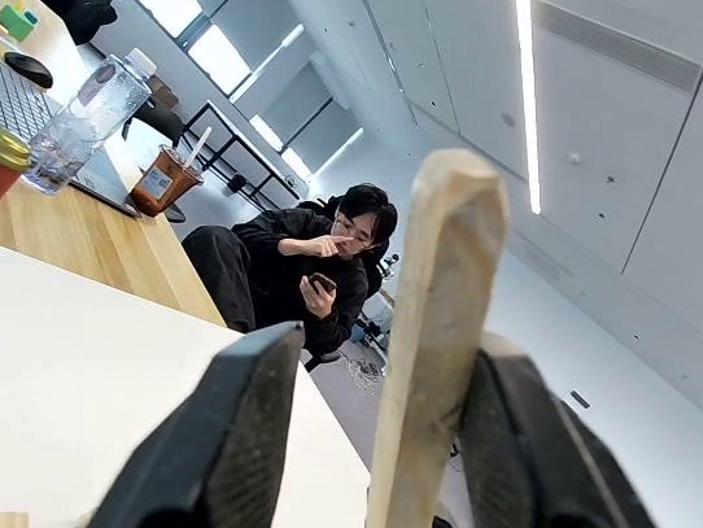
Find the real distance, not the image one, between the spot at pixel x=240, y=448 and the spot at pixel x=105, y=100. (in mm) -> 632
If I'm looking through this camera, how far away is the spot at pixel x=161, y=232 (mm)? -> 775
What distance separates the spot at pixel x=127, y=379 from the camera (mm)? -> 389
